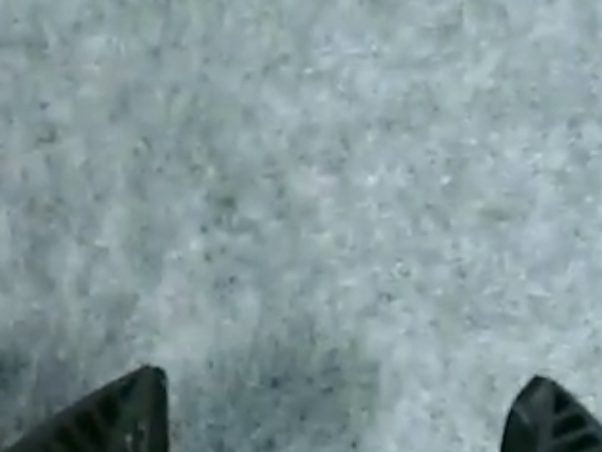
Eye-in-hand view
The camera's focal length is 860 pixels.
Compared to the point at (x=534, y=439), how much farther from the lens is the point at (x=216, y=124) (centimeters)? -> 4.0 cm
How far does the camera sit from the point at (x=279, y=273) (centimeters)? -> 14.7 cm
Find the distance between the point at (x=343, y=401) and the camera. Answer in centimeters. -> 14.5 cm
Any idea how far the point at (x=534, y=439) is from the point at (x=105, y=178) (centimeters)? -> 7.9 cm
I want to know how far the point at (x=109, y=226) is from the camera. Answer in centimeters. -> 14.3 cm
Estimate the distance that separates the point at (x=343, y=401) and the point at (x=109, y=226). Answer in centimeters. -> 4.9 cm
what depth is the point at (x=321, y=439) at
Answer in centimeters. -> 14.3 cm
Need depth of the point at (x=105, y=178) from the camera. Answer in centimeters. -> 14.4 cm
